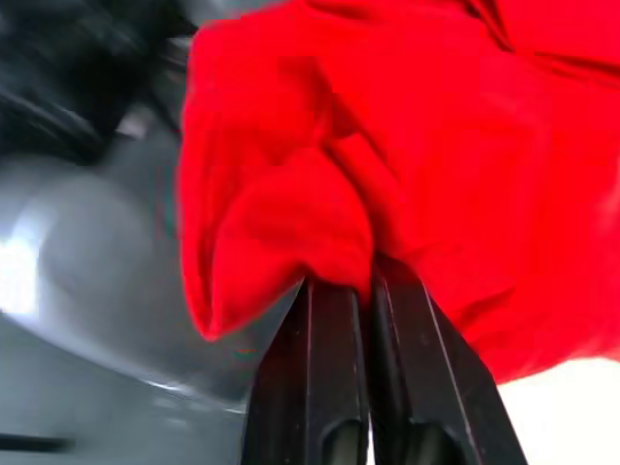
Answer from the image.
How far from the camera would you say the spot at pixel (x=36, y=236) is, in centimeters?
approximately 23.1 cm
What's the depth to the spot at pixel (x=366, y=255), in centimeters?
approximately 7.4 cm
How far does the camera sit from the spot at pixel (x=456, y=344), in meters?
approximately 0.067 m
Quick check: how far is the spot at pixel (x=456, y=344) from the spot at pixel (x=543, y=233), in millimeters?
approximately 59 mm
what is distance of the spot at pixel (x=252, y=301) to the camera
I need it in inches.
approximately 3.0 in
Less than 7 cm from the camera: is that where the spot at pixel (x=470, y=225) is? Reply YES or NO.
NO
